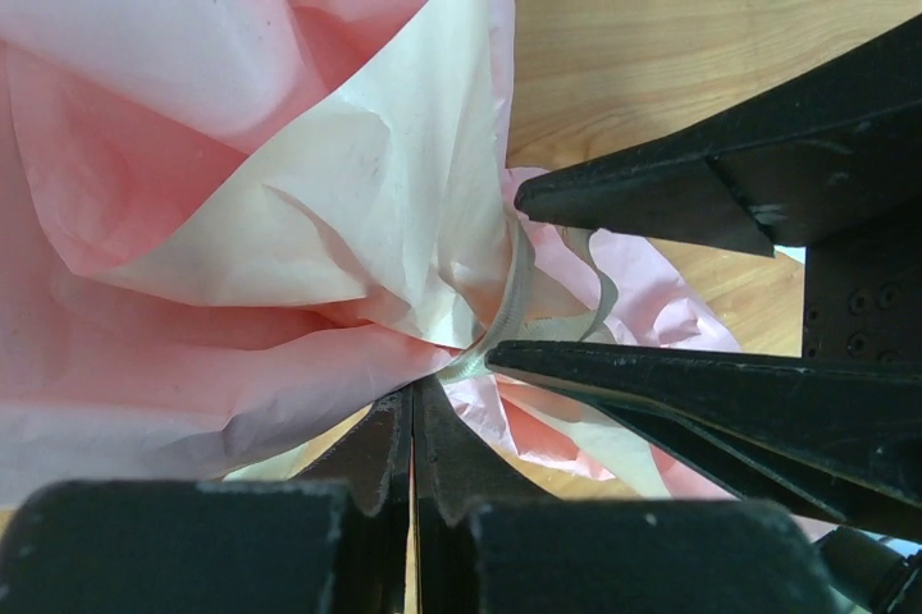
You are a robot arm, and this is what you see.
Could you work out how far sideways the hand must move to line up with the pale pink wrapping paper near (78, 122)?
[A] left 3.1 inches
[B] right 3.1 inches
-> A
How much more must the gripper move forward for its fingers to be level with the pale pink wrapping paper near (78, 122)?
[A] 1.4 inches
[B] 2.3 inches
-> A
